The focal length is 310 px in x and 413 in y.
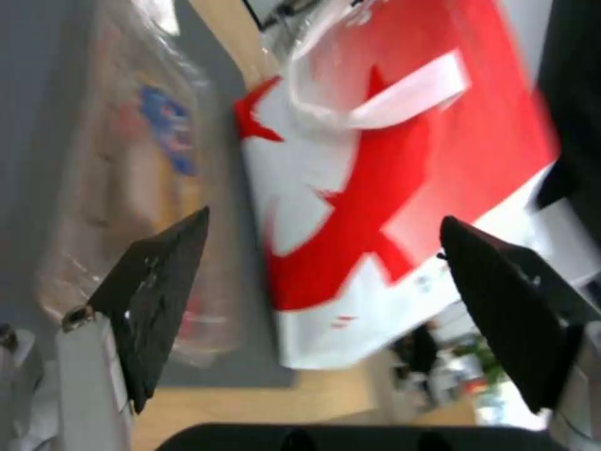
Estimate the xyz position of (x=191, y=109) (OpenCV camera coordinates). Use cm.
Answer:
(-11.9, -9.4, 32.8)

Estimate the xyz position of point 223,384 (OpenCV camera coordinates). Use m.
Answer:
(-0.061, 0.094, 0.238)

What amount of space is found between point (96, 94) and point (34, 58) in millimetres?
37

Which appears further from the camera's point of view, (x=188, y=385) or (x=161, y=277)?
(x=188, y=385)

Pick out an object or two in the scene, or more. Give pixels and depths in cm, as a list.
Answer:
- white loop handle (401, 94): 23.0 cm
- takeout bag (375, 187): 26.1 cm
- tray (131, 187): 21.8 cm

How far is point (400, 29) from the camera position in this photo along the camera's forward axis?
0.26 meters

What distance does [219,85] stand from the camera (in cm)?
41.6

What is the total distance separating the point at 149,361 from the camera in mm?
83

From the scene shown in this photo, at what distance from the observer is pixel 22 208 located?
151 mm

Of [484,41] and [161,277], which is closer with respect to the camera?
[161,277]

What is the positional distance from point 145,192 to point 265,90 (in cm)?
20.1

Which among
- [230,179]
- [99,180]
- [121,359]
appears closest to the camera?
[121,359]

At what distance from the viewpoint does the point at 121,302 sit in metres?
0.07

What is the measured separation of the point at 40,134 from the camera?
171mm

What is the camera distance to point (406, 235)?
0.26 meters

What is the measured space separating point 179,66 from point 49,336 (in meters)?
0.26

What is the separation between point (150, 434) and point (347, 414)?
1.047 feet

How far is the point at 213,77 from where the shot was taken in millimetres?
410
